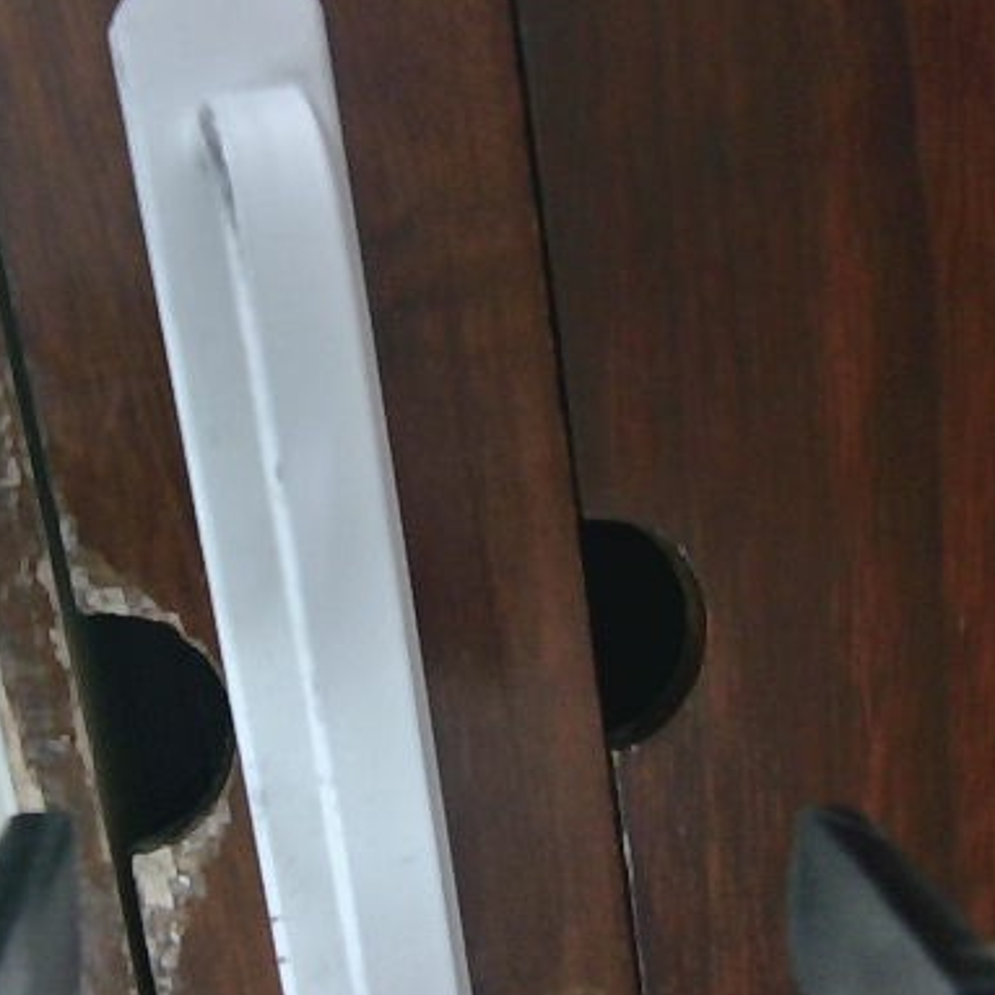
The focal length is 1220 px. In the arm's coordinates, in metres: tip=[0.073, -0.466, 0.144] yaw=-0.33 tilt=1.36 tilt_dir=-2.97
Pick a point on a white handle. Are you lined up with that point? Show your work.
White handle: pixel (219, 37)
Going straight down, the gripper lands at: (428, 811)
Offset right in the image ≈ -0.077 m
Offset up in the image ≈ 0.075 m
Image right, in the arm's axes = (cos(yaw), sin(yaw)) = (cos(-0.33), sin(-0.33)) = (0.946, -0.324)
Image up, in the arm's axes = (-sin(yaw), cos(yaw)) = (0.324, 0.946)
Move = offset right · image right + offset up · image up = -0.077 · (0.946, -0.324) + 0.075 · (0.324, 0.946) = (-0.049, 0.096) m
Target = tip + move = (0.073, -0.466) + (-0.049, 0.096) = (0.024, -0.370) m
Distance to move = √((-0.049)² + 0.096²) = 0.108 m
Lined up (within 0.02 m)? 0.108 ≥ 0.02, so no
